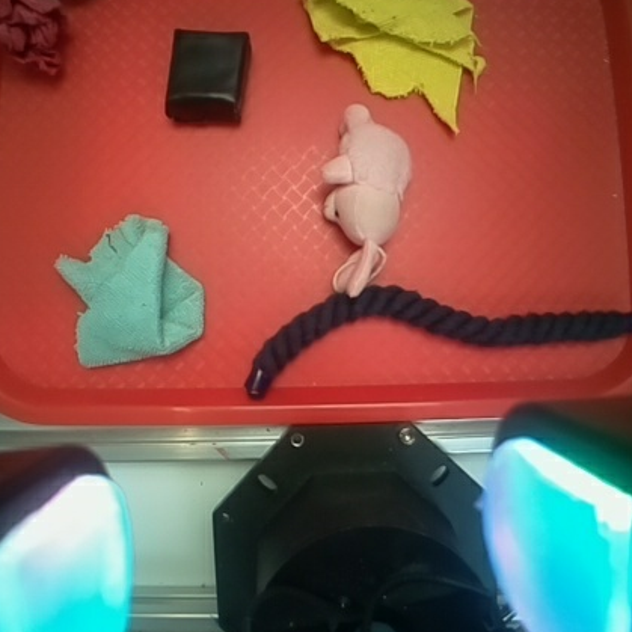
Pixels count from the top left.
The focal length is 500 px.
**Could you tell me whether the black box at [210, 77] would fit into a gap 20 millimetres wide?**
No

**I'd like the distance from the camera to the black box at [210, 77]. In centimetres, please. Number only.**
25.9

